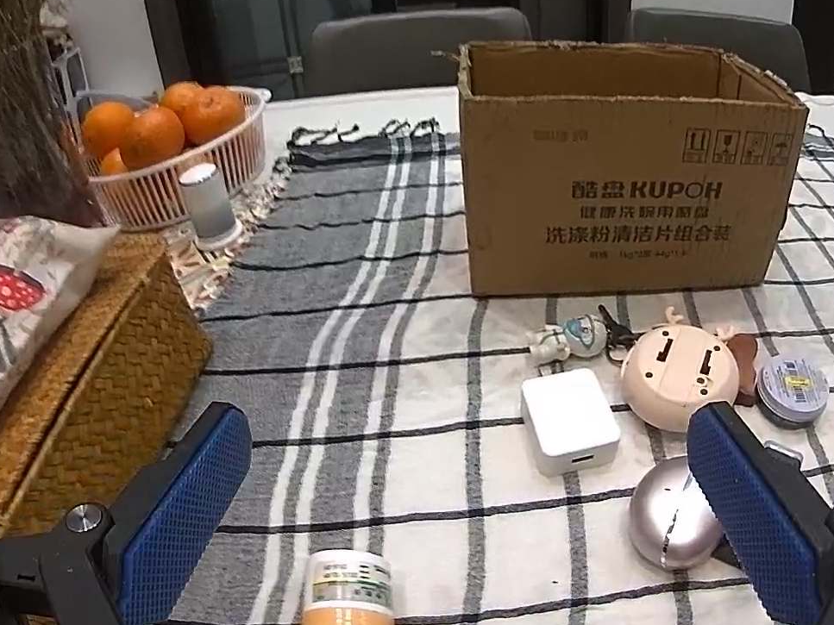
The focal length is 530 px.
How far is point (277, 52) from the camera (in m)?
1.628
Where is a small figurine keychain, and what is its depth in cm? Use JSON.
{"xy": [582, 337], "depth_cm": 31.8}
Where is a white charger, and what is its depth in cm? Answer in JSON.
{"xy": [567, 415], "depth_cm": 27.0}
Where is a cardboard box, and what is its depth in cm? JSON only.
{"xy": [620, 165], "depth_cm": 30.9}
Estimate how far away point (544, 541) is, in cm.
23.2
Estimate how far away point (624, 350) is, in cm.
33.3
